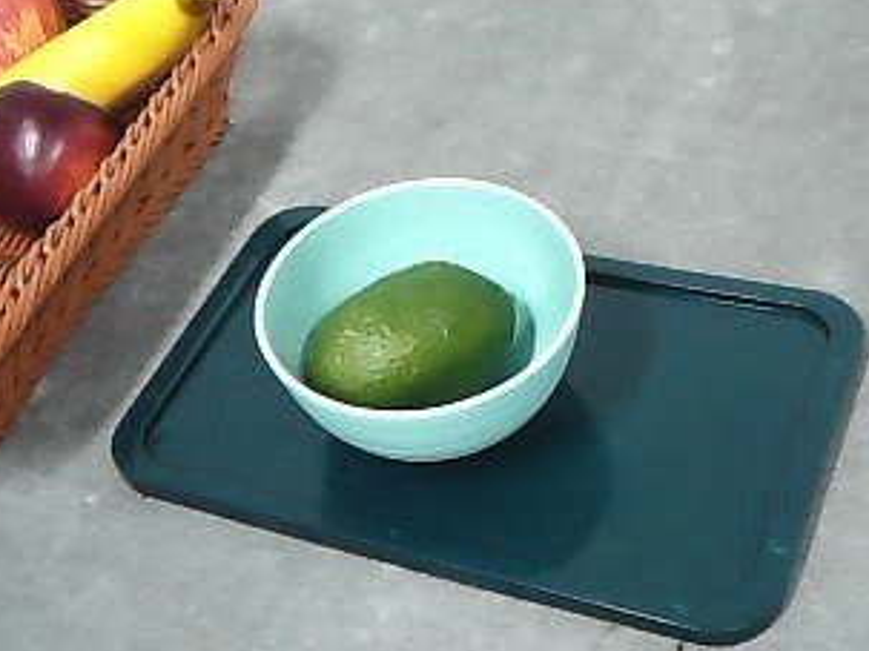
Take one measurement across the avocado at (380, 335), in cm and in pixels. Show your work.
Physical size ≈ 7.5 cm
Edge pixels: (308, 335), (514, 335)
Size in pixels = 514 - 308 = 206 px
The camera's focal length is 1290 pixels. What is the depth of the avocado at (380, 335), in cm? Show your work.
Distance = focal length · physical size / size in pixels = 1290 · 7.5 / 206 = 47.0 cm
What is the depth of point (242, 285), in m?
0.56
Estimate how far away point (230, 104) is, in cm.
65.1
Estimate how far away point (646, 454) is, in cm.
47.8
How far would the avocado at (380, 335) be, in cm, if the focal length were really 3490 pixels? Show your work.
Distance = focal length · physical size / size in pixels = 3490 · 7.5 / 206 = 127.1 cm
